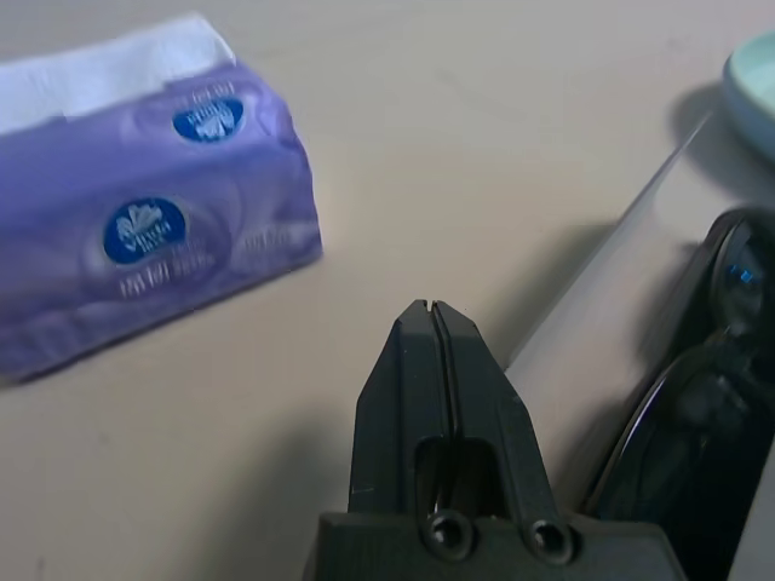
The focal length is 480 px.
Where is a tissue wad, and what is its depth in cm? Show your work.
Location: (162, 202)
Edge pixels: (100, 112), (170, 317)
Span in pixels = √((170 - 100)² + (317 - 112)²) = 217 px
Real span ≈ 7.4 cm
Distance from the camera = focal length · real span / span in pixels = 480 · 7.4 / 217 = 16.4 cm
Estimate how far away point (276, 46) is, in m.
0.351
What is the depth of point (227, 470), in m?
0.146
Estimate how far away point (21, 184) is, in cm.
13.5
